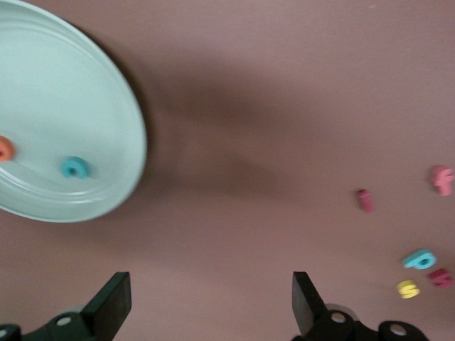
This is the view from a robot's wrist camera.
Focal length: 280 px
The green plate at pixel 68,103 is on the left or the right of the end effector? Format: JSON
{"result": "left"}

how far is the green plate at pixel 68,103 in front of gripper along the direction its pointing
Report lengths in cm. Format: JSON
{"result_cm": 9.4}

